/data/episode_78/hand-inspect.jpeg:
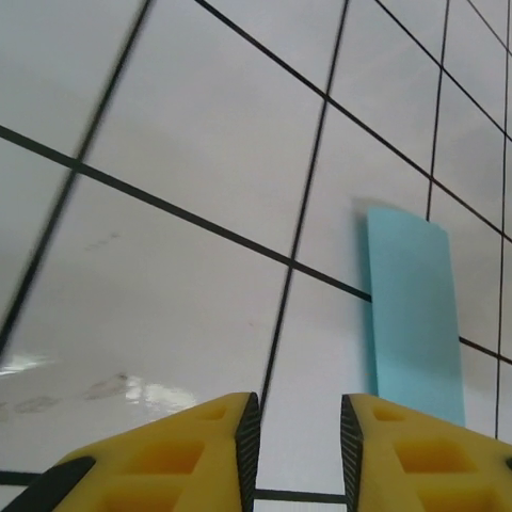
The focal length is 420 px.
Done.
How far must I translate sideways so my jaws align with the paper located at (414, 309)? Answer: right: 7.0 cm
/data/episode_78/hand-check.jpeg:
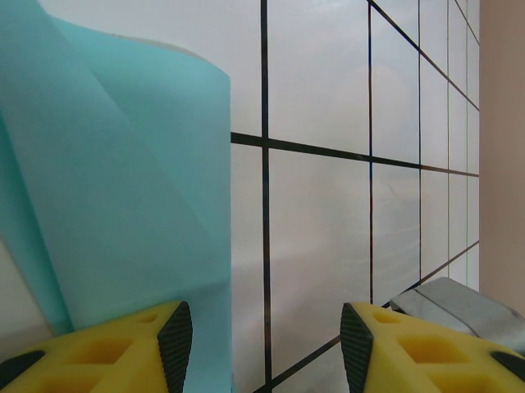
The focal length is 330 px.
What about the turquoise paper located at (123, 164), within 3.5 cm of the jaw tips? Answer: no
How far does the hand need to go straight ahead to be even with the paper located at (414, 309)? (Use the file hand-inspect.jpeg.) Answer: 14.7 cm
